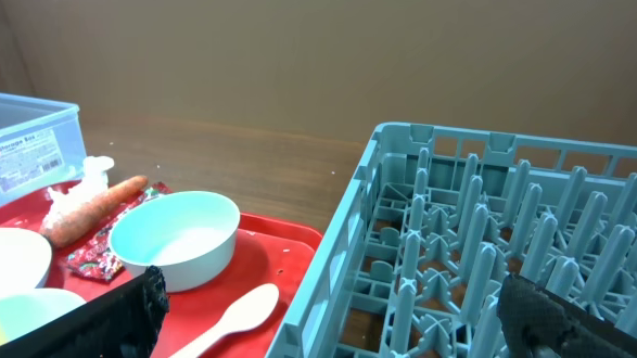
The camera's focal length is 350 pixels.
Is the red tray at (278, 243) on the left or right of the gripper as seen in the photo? left
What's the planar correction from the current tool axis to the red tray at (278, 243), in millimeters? 60 left and 170 down
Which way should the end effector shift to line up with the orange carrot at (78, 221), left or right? left
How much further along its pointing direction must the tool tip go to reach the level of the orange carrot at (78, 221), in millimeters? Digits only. 240
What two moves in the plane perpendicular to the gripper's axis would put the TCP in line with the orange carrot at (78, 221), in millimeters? 274 left and 143 down
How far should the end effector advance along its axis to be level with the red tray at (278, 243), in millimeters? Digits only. 240
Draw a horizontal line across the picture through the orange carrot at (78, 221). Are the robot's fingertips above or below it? below
